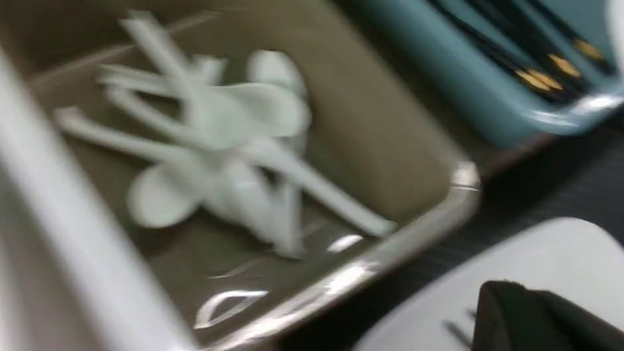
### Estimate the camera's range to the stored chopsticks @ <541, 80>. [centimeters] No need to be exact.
51 centimeters

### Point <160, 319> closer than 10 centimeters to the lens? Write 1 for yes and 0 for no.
0

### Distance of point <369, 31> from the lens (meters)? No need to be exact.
0.51 meters

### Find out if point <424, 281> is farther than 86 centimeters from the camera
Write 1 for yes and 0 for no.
0

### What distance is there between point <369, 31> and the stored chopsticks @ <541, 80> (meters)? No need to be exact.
0.15 meters

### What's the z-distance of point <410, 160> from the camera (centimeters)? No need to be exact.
38 centimeters

